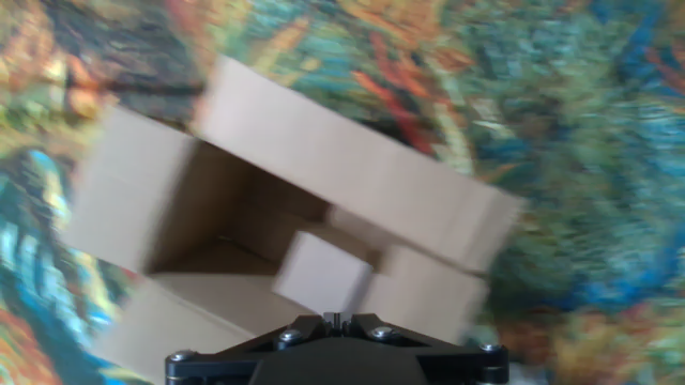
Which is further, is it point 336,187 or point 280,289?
point 280,289

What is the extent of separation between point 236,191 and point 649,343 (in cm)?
38.9

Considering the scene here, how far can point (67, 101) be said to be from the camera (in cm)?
46.5

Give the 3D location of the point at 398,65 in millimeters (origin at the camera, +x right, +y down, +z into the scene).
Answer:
(47, -110, 433)

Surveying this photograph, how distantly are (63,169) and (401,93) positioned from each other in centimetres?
34.0

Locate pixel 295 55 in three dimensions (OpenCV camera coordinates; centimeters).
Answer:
(-4.6, -12.2, 44.4)

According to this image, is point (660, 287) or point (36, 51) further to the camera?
point (36, 51)

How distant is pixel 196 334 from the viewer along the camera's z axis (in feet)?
1.05

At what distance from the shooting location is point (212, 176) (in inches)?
14.92

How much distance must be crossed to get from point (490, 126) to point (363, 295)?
18.5 cm

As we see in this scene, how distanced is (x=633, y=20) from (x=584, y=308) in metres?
0.25

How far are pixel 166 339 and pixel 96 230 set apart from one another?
0.282 ft

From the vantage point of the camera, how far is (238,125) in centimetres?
30.7

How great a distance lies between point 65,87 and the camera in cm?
46.7

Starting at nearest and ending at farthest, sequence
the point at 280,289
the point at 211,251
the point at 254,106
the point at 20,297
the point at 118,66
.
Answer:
the point at 254,106 < the point at 280,289 < the point at 211,251 < the point at 118,66 < the point at 20,297

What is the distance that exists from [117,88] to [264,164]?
9.42 inches

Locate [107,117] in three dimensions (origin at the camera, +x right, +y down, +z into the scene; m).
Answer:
(-0.152, -0.045, 0.310)

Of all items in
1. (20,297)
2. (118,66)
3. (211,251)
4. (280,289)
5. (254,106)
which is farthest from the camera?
(20,297)

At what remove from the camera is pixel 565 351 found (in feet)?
1.42

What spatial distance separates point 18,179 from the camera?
48.9 centimetres

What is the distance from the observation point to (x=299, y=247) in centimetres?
39.1

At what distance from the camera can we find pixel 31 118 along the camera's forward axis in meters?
0.48

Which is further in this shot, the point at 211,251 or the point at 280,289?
the point at 211,251
